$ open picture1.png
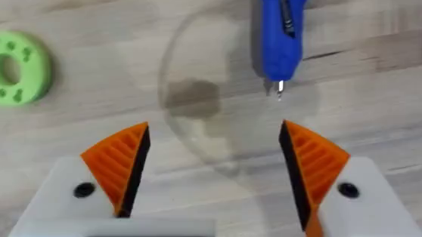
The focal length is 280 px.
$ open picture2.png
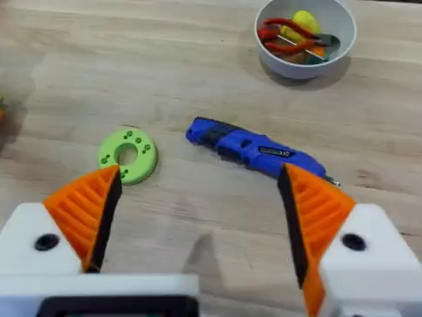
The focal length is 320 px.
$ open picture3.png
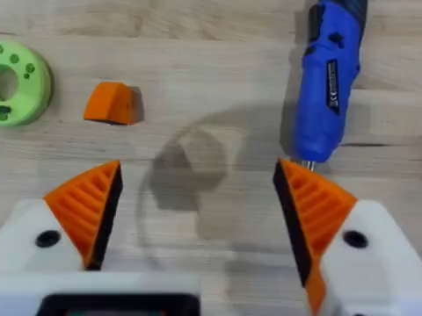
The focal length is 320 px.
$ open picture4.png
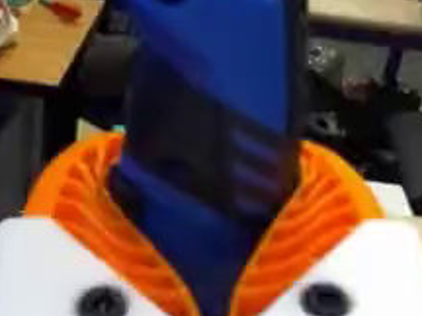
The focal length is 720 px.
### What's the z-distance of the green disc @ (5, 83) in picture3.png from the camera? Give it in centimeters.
I'd say 33.8 cm.

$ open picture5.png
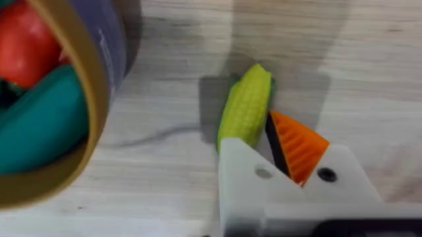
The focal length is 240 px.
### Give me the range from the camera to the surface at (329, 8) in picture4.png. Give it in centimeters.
Somewhere near 221.6 cm.

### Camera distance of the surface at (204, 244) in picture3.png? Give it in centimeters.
Somewhere near 35.2 cm.

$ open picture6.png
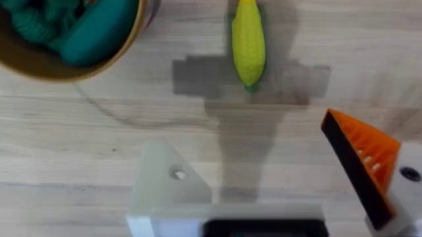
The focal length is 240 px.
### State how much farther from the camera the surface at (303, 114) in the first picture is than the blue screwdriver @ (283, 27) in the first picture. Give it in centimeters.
Around 6.7 cm deeper.

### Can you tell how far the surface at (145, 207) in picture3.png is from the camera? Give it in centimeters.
Approximately 34.9 cm.

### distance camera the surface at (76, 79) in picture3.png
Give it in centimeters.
Approximately 34.1 cm.

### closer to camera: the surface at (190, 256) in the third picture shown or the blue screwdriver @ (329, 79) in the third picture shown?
Should be the blue screwdriver @ (329, 79) in the third picture shown.

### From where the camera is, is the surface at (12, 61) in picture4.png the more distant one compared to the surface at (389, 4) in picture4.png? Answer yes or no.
No

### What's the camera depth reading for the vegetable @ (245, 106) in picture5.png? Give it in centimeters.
Around 19.4 cm.

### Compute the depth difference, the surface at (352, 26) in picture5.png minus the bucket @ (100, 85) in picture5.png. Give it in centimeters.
Around 8.1 cm deeper.

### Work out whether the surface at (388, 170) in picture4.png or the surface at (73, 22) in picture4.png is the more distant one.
The surface at (388, 170) in picture4.png is deeper.

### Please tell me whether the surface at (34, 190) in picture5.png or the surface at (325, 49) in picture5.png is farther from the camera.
The farther one is the surface at (325, 49) in picture5.png.

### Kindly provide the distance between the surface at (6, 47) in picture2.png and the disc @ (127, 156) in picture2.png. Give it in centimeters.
Around 35.6 cm, point to point.

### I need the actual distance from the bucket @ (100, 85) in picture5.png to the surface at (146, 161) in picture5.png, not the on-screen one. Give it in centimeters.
Somewhere around 14.5 cm.

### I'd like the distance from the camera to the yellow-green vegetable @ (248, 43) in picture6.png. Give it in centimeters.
The yellow-green vegetable @ (248, 43) in picture6.png sits about 23.6 cm away.

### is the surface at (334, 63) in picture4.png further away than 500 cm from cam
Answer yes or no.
No

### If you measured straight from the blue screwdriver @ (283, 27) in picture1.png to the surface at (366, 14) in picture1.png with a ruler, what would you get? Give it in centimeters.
Estimated: 12.4 cm.

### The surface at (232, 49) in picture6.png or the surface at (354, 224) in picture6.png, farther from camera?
The surface at (354, 224) in picture6.png is further.

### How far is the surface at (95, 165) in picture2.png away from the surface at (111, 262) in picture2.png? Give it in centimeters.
About 15.4 cm, straight-line.

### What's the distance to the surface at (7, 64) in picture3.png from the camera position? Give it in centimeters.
About 31.8 cm.

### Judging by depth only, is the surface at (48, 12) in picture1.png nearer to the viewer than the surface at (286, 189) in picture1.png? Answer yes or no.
Yes

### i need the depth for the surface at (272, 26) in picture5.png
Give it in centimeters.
The depth is 17.8 cm.

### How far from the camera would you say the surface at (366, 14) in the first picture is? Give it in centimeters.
Estimated at 34.0 cm.

